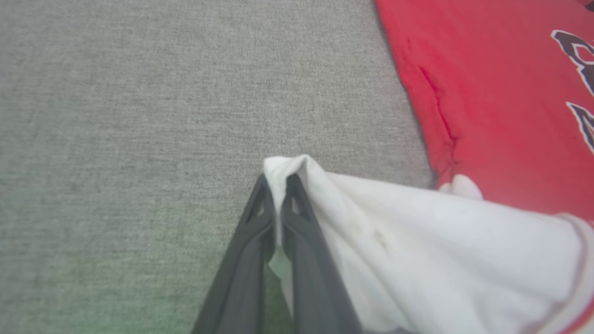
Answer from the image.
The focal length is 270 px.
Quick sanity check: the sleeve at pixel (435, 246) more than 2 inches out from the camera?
yes
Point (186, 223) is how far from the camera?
3.7 inches
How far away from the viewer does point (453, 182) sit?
4.4 inches
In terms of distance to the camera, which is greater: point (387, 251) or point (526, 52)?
point (526, 52)
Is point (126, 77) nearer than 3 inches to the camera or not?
no
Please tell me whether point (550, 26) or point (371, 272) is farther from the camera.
point (550, 26)
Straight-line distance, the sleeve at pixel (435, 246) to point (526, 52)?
6.2 inches
